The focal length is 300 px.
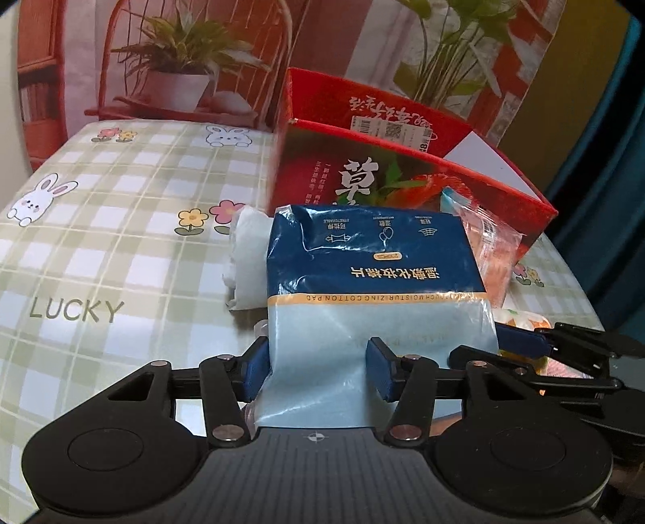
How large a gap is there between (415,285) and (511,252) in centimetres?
16.3

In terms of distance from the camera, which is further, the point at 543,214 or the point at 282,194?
the point at 543,214

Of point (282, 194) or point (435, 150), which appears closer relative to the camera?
point (282, 194)

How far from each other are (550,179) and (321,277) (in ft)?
2.898

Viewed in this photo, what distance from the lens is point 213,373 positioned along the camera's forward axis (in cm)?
8.7

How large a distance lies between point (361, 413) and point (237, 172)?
0.312 metres

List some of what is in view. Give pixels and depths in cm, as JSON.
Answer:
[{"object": "crumpled white tissue roll", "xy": [250, 262], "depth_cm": 18.2}, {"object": "red strawberry box", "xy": [323, 169], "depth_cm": 21.2}]

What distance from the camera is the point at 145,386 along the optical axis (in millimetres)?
76

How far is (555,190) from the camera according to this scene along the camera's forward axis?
2.070 ft

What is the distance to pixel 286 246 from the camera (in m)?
0.154

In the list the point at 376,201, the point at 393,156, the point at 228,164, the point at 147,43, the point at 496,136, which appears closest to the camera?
the point at 393,156

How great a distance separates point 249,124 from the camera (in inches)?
22.07

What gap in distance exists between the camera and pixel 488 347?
155 mm

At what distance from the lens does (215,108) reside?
0.525 metres

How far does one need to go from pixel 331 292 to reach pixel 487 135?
66.5cm

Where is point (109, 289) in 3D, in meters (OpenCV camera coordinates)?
(-0.161, 0.017, 0.188)

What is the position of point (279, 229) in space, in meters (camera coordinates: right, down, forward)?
(-0.020, -0.021, 0.161)

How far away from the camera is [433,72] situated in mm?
478
